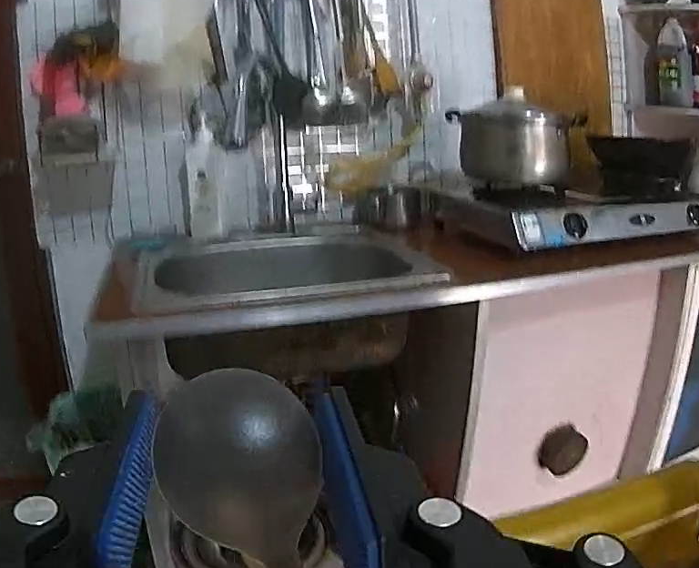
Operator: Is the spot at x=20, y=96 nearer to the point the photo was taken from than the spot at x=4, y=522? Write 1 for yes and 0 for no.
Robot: 0
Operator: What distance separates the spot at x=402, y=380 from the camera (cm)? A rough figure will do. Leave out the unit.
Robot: 119
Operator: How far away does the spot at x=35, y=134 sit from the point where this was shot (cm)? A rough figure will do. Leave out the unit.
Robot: 112
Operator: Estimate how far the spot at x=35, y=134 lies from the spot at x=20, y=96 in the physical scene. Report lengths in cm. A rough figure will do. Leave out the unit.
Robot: 10
